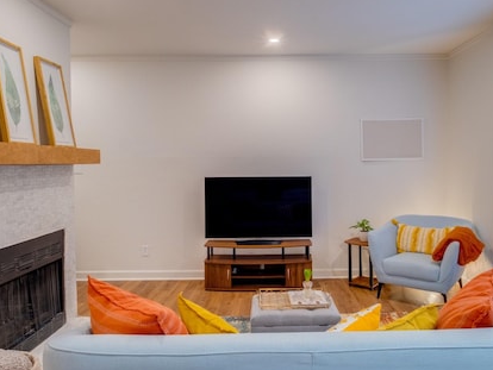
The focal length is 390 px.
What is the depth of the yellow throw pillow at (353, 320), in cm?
166.1
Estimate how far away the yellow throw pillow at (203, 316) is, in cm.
166.1
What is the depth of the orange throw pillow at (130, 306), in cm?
157.0
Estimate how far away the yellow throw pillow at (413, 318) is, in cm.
160.4
